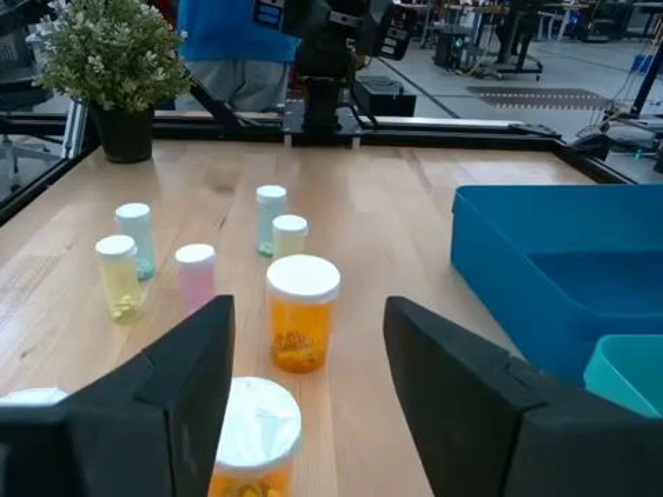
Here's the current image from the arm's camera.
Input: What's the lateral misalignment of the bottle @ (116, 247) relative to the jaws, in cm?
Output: left: 11.5
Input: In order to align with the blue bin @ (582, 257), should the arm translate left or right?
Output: right
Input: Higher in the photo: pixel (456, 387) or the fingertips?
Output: the fingertips
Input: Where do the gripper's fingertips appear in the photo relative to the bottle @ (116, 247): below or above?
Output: below
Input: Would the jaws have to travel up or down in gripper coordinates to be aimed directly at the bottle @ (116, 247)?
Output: down
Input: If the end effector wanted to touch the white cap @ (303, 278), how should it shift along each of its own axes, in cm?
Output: right: 1.1; down: 5.8; forward: 15.7
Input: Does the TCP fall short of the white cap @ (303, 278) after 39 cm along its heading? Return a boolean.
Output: false
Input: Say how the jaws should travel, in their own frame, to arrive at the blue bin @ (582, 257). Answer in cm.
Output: right: 28.9; down: 10.2; forward: 30.2
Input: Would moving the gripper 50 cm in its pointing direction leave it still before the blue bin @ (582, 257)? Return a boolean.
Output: false
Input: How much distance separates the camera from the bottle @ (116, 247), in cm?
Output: 30.9
